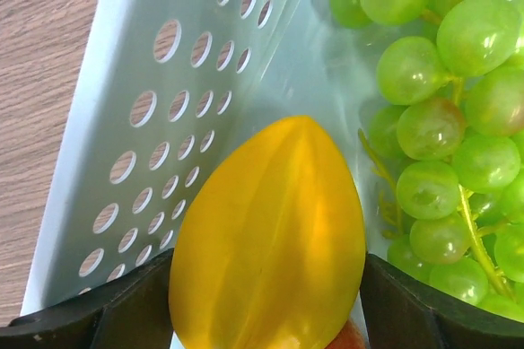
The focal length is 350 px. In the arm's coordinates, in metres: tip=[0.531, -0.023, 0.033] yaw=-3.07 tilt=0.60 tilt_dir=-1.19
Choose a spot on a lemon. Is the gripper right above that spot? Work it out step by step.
Lemon: at (272, 251)
Spot straight below the gripper: (270, 257)
Offset right in the image ≈ 0.010 m
Offset up in the image ≈ 0.024 m
Image right, in the arm's axes = (cos(yaw), sin(yaw)) = (cos(-3.07), sin(-3.07)) = (-0.997, -0.072)
Image up, in the arm's axes = (-sin(yaw), cos(yaw)) = (0.072, -0.997)
Move = offset right × image right + offset up × image up = 0.010 × (-0.997, -0.072) + 0.024 × (0.072, -0.997) = (-0.008, -0.025) m
Goal = tip + move = (0.531, -0.023) + (-0.008, -0.025) = (0.523, -0.048) m
Distance to move = √((-0.008)² + (-0.025)²) = 0.026 m
Lined up (within 0.02 m)? 0.026 ≥ 0.02, so no
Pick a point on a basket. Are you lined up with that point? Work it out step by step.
Basket: at (159, 125)
Spot straight below the gripper: (270, 257)
Offset right in the image ≈ -0.020 m
Offset up in the image ≈ 0.057 m
Image right, in the arm's axes = (cos(yaw), sin(yaw)) = (cos(-3.07), sin(-3.07)) = (-0.997, -0.072)
Image up, in the arm's axes = (-sin(yaw), cos(yaw)) = (0.072, -0.997)
Move = offset right × image right + offset up × image up = -0.020 × (-0.997, -0.072) + 0.057 × (0.072, -0.997) = (0.024, -0.055) m
Goal = tip + move = (0.531, -0.023) + (0.024, -0.055) = (0.555, -0.078) m
Distance to move = √(0.024² + (-0.055)²) = 0.060 m
Lined up (within 0.02 m)? 0.060 ≥ 0.02, so no
